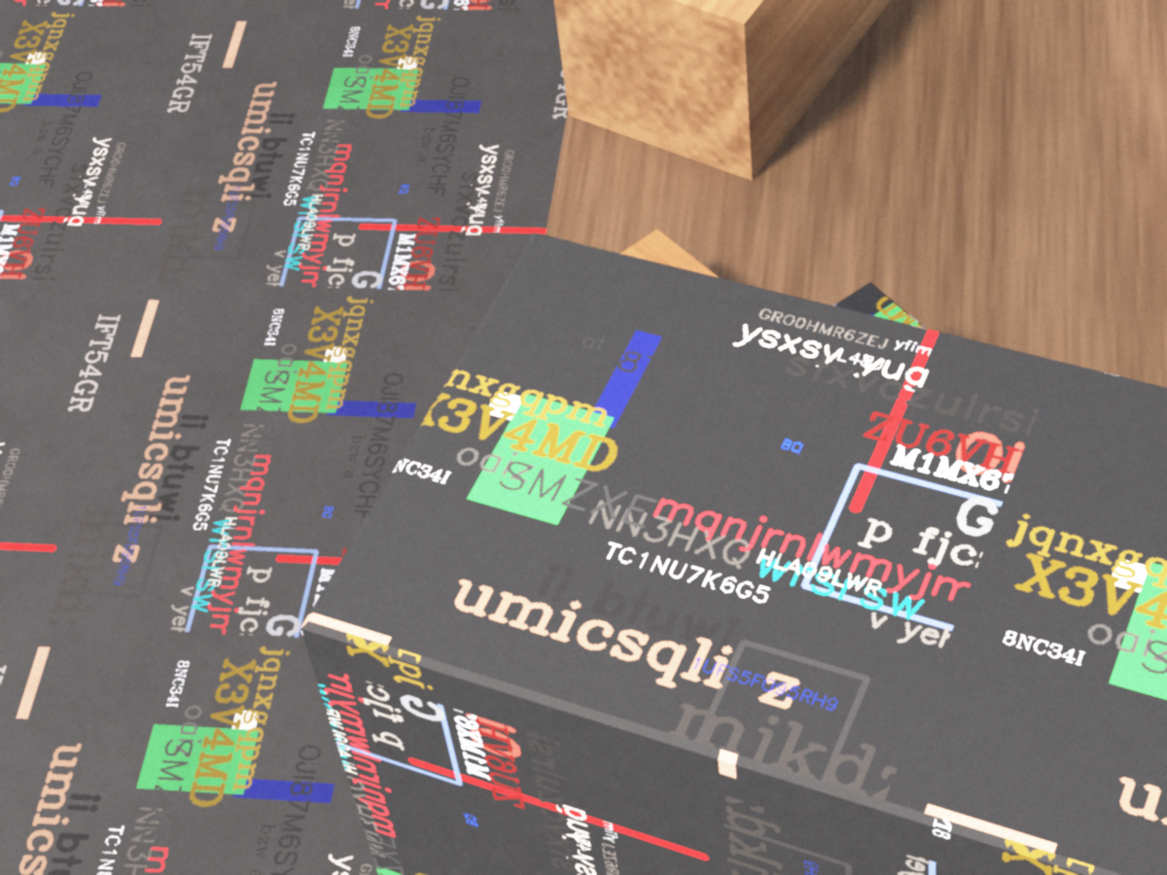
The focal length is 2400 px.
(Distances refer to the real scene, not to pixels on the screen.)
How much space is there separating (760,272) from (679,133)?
1.89 inches

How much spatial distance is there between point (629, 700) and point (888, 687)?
2.8 cm

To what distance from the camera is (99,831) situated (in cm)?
147.7

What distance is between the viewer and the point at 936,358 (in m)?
0.283

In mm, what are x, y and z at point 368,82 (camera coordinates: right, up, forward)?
(-170, 281, 1894)

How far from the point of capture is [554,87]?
73.66 inches

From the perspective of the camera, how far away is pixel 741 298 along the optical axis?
0.957 feet

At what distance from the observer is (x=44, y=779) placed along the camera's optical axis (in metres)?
1.505

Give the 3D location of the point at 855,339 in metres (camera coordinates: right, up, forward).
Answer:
(0.032, 0.012, 0.286)

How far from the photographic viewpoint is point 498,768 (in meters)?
0.274

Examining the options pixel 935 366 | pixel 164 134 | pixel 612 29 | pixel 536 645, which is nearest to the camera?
pixel 536 645

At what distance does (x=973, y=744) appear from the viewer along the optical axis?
249 mm

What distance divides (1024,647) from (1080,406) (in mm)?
35

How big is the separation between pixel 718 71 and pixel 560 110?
127.3cm

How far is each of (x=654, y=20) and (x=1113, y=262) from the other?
0.127m

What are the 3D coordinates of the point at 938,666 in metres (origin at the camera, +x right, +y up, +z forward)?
(0.038, -0.024, 0.256)

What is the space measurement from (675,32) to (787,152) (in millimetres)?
50

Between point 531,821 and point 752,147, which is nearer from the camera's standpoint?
point 531,821

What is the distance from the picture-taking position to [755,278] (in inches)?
23.36

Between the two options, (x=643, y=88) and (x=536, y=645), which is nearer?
(x=536, y=645)

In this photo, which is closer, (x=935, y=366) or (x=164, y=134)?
(x=935, y=366)

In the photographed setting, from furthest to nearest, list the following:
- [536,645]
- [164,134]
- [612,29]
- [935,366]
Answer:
[164,134], [612,29], [935,366], [536,645]

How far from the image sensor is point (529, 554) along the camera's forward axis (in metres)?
0.270
